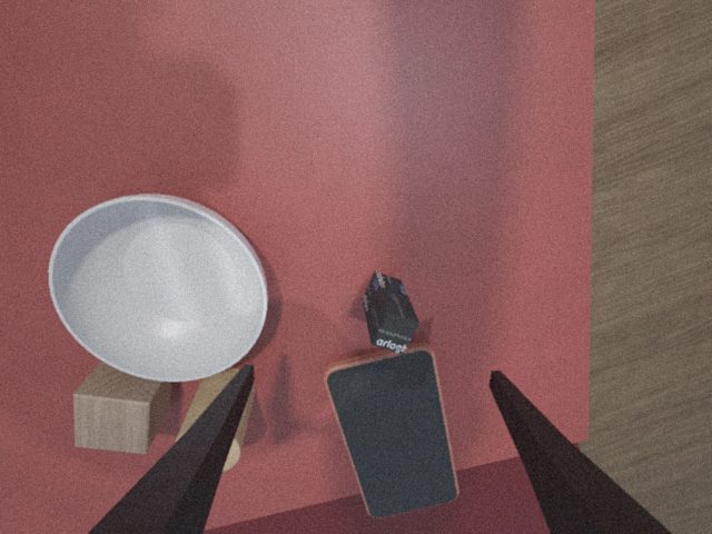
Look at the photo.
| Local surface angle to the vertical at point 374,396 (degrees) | 90 |
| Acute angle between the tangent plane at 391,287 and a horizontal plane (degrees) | 90 |
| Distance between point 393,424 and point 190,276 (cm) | 17 |
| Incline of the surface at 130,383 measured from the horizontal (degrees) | 90 |
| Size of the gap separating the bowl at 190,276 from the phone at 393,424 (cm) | 6 |
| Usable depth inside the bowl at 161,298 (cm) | 3 |
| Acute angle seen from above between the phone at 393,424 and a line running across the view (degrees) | 77 |
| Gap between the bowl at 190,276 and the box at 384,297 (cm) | 5 |
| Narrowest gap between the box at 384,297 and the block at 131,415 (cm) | 13 |
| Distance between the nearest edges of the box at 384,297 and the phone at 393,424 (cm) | 3 |
